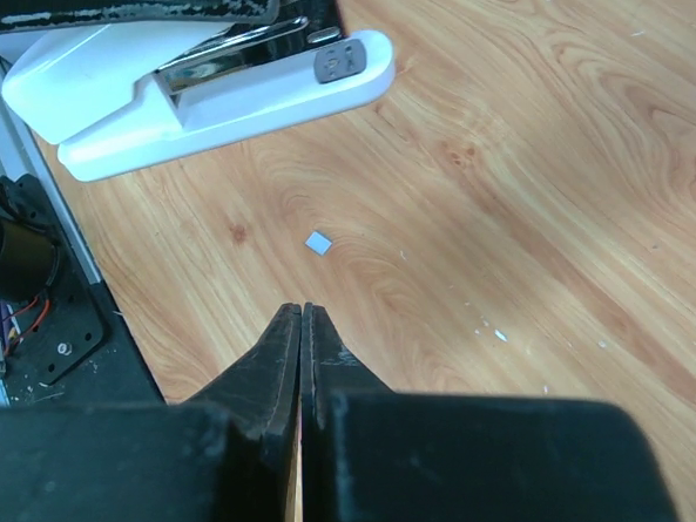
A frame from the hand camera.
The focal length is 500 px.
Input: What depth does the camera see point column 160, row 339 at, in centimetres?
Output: 37
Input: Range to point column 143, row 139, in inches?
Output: 6
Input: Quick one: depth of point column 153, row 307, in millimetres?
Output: 381
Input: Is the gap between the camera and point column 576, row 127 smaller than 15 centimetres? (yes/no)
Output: No.
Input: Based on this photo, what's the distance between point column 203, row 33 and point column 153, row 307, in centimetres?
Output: 30
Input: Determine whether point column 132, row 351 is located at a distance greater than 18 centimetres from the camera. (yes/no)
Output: Yes.
